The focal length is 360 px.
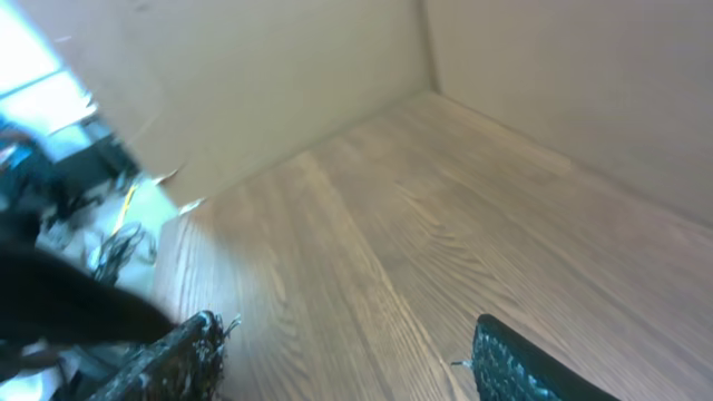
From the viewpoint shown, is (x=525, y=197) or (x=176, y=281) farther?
(x=176, y=281)

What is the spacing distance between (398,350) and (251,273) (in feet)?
1.08

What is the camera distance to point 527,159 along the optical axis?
65.5 centimetres

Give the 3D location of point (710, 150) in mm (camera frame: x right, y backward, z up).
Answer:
(410, -412, 55)

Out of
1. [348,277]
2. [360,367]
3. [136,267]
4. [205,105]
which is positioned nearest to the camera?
[360,367]

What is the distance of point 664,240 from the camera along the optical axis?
45.5 cm

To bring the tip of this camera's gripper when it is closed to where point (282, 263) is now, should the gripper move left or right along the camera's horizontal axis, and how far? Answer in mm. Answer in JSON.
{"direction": "left", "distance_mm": 130}

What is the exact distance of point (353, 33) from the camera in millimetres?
865

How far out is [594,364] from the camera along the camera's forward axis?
0.38 meters

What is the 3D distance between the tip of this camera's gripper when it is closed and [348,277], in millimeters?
498

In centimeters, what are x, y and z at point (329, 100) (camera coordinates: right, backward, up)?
(-6.1, -92.6, 25.1)

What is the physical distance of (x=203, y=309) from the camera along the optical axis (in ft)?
2.11

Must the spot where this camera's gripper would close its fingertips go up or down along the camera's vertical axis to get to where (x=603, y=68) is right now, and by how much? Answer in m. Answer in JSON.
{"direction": "up", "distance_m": 0.212}

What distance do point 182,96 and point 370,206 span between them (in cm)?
49.0

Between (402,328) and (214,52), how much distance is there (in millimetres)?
680

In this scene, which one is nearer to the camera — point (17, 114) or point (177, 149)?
point (177, 149)

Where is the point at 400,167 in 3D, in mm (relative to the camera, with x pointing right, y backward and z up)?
(101, -769, 66)

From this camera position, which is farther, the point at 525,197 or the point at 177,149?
the point at 177,149

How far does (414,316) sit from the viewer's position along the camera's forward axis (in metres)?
0.49

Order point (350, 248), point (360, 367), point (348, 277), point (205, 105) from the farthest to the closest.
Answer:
point (205, 105), point (350, 248), point (348, 277), point (360, 367)

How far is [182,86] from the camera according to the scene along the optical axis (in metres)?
0.79

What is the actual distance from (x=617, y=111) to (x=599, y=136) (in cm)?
5.3

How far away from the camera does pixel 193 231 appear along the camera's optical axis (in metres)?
0.85

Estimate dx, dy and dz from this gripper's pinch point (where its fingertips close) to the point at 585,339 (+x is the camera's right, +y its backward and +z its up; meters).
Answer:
(0.260, -0.306, -0.122)

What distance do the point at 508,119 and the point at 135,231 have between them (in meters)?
2.94

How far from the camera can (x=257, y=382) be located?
1.626 feet

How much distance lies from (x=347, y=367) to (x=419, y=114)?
64.7 centimetres
